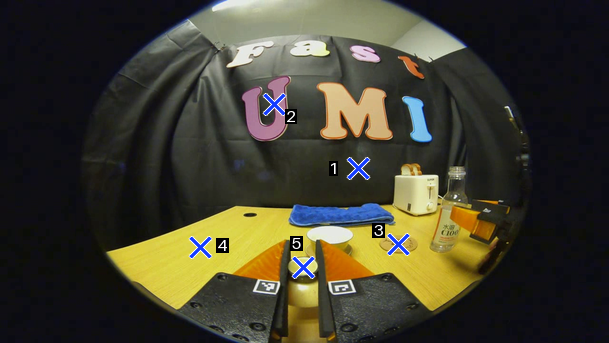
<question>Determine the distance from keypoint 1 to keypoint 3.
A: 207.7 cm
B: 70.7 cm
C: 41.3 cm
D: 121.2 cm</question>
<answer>C: 41.3 cm</answer>
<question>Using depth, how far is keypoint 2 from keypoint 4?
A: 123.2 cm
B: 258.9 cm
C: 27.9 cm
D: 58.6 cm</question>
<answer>D: 58.6 cm</answer>
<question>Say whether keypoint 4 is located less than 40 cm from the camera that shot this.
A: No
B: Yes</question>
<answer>B: Yes</answer>
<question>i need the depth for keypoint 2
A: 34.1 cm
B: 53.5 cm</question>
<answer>B: 53.5 cm</answer>
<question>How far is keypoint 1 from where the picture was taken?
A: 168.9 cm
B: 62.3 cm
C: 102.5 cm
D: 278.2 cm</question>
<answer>B: 62.3 cm</answer>
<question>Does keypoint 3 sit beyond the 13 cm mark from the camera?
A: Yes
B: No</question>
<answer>A: Yes</answer>
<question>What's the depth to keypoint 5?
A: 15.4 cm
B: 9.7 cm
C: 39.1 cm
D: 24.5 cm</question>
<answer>B: 9.7 cm</answer>
